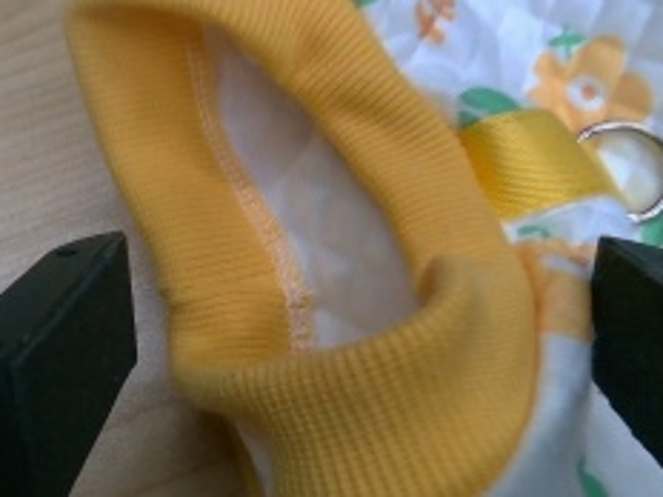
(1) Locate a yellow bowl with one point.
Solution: no yellow bowl in this image
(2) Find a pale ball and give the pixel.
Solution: can't see any pale ball
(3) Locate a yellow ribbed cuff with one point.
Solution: [338, 267]
